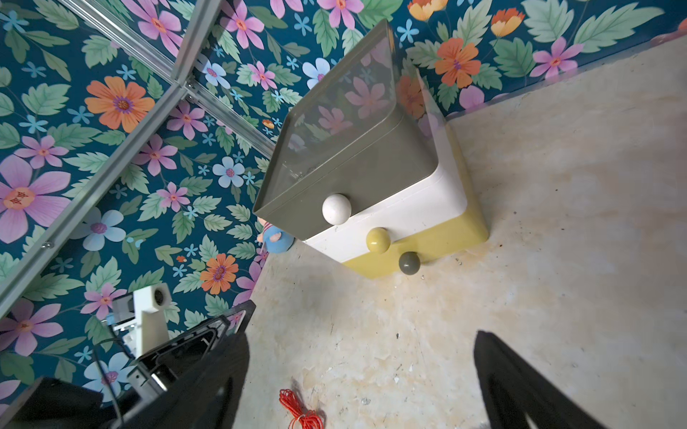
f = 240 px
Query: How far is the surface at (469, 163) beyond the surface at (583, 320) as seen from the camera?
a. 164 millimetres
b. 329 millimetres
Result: a. 164 millimetres
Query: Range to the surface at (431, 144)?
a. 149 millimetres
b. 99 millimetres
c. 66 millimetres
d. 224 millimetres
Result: d. 224 millimetres
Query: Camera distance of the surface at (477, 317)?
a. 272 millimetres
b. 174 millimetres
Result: a. 272 millimetres
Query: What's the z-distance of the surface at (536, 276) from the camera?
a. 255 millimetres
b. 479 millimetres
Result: a. 255 millimetres
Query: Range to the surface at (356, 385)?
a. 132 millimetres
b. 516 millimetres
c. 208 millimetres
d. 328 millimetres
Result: d. 328 millimetres
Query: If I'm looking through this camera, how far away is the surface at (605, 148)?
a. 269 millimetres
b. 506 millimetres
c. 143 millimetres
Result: a. 269 millimetres
